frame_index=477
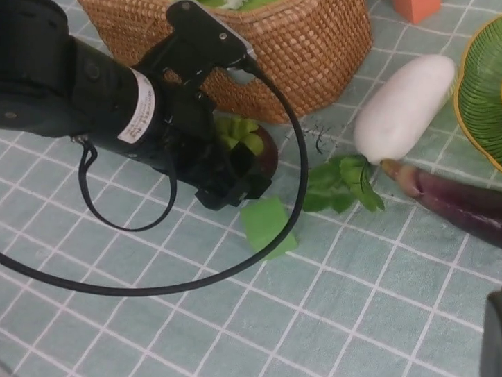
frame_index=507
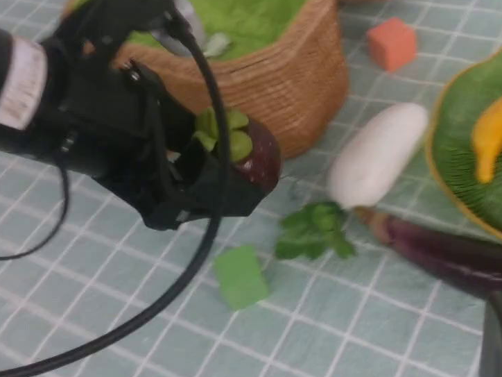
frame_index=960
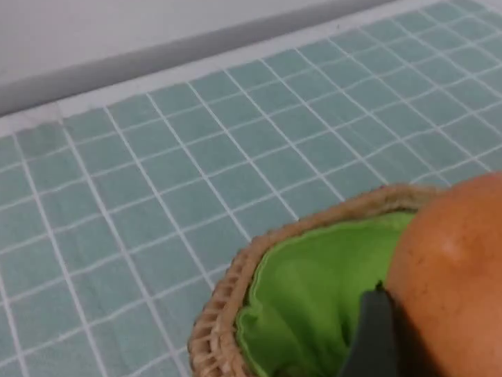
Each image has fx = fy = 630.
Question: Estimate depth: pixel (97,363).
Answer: 16.5 inches

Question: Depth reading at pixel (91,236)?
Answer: 20.3 inches

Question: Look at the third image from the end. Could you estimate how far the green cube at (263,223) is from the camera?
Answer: 20.1 inches

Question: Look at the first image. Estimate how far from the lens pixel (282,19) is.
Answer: 20.2 inches

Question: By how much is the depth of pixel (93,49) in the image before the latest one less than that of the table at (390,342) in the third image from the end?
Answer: 4.5 inches

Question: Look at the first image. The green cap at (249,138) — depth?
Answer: 21.6 inches

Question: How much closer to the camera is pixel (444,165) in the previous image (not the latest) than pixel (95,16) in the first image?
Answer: 3.8 inches

